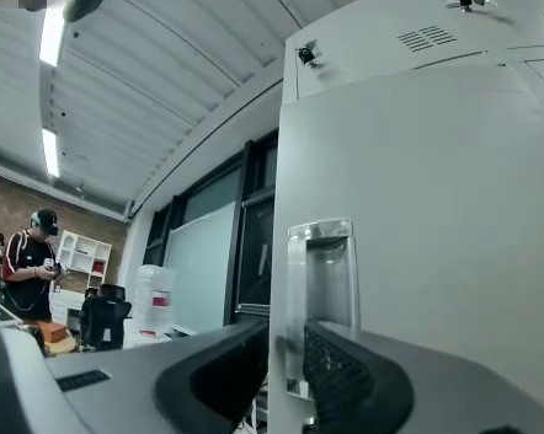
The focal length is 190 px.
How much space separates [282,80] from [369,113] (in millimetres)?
1538

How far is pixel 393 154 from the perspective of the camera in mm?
109

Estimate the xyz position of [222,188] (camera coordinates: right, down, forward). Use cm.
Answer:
(-57.8, -33.0, 212.2)

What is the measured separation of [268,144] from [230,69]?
30.55 inches

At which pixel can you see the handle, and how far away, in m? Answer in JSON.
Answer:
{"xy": [318, 278], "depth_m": 0.107}

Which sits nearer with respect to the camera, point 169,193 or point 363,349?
point 363,349

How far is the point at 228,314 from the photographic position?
116.6cm

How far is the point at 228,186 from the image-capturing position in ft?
6.717

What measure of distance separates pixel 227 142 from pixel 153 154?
135.2 centimetres

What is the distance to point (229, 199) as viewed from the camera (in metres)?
1.922

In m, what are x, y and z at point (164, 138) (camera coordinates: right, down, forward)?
(-1.378, -1.013, 2.132)

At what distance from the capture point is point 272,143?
5.759 feet

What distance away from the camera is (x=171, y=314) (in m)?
1.155

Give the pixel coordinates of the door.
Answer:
(479,218)

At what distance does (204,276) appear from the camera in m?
1.699

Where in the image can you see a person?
(32, 268)

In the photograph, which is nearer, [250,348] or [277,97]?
[250,348]

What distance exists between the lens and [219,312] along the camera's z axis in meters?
1.395

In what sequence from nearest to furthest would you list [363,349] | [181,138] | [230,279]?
1. [363,349]
2. [230,279]
3. [181,138]

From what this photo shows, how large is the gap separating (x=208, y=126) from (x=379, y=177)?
6.873 ft
